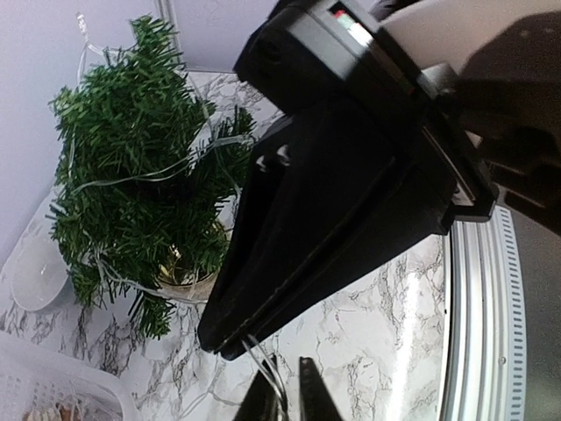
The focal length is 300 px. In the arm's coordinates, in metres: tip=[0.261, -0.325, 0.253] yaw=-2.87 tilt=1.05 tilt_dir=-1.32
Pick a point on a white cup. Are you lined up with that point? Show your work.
White cup: pixel (35, 274)
Going straight down, the gripper lands at: (282, 390)
Offset right in the image ≈ -0.357 m
Offset up in the image ≈ 0.108 m
Image right, in the arm's axes = (cos(yaw), sin(yaw)) = (cos(-2.87), sin(-2.87)) = (-0.963, -0.268)
Image up, in the arm's axes = (-sin(yaw), cos(yaw)) = (0.268, -0.963)
Move = offset right × image right + offset up × image up = -0.357 × (-0.963, -0.268) + 0.108 × (0.268, -0.963) = (0.373, -0.008) m
Goal = tip + move = (0.261, -0.325) + (0.373, -0.008) = (0.634, -0.333) m
Distance to move = √(0.373² + (-0.008)²) = 0.373 m
Lined up (within 0.02 m)? 0.373 ≥ 0.02, so no
